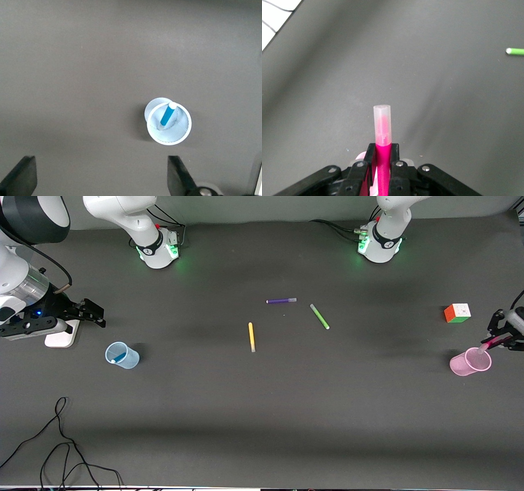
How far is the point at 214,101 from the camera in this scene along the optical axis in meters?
0.567

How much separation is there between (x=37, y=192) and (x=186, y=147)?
1.318 feet

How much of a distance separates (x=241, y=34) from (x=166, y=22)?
181 mm

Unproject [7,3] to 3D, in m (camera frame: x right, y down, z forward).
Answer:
(-0.298, -0.229, 0.505)

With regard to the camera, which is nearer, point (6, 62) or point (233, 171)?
point (6, 62)

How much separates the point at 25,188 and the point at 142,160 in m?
0.466

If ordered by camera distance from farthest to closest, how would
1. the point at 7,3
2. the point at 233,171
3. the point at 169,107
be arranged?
the point at 233,171
the point at 7,3
the point at 169,107

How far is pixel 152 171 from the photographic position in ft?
1.918

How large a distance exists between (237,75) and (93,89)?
352mm

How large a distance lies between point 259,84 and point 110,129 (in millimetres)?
380

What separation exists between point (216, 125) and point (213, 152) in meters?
0.070

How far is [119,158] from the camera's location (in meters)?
0.575

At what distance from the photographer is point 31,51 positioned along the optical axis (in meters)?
0.525

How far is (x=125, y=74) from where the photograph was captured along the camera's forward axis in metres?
0.545

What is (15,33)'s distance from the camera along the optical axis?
1.692ft

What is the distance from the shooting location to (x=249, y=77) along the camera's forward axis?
56.3 cm

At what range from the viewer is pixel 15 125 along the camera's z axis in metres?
0.549

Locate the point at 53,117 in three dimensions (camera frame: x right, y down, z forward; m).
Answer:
(-0.194, 0.049, 0.551)

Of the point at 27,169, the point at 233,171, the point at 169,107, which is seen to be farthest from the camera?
the point at 233,171

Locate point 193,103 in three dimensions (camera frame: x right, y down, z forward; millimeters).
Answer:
(151, 13, 565)

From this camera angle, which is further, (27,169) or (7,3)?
(7,3)

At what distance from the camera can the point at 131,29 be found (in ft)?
1.741

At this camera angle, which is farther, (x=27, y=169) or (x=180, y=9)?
(x=180, y=9)
